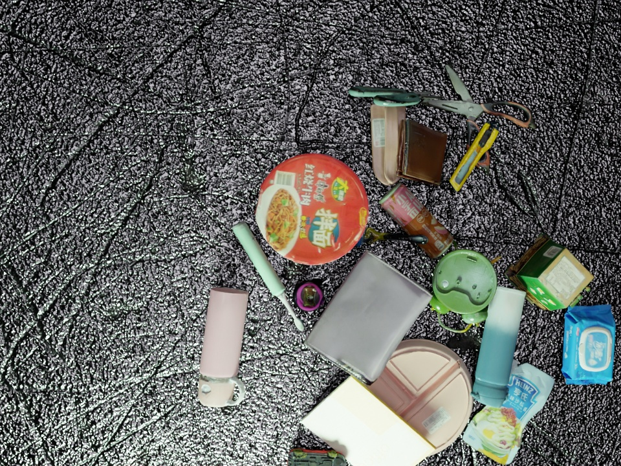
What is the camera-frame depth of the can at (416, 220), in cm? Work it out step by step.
Edge pixels: (388, 191), (446, 251)
True span across the view: about 15.2 cm
Apparent span = sqrt((446 - 388)^2 + (251 - 191)^2) = 83 px
Focal length: about 590 px
Distance = focal length * true span / apparent span = 590 * 15.2 / 83 = 108.0 cm
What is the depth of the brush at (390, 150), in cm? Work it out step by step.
Edge pixels: (387, 106), (387, 185)
True span across the view: about 14.2 cm
Apparent span = 185 - 106 = 79 px
Distance = focal length * true span / apparent span = 590 * 14.2 / 79 = 106.1 cm
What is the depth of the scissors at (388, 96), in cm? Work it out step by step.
Edge pixels: (348, 93), (440, 98)
True span across the view: about 16.2 cm
Apparent span = sqrt((440 - 348)^2 + (98 - 93)^2) = 92 px
Distance = focal length * true span / apparent span = 590 * 16.2 / 92 = 103.9 cm
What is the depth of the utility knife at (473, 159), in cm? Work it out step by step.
Edge pixels: (492, 126), (454, 189)
True span across the view: about 13.6 cm
Apparent span = sqrt((492 - 454)^2 + (189 - 126)^2) = 74 px
Distance = focal length * true span / apparent span = 590 * 13.6 / 74 = 108.4 cm
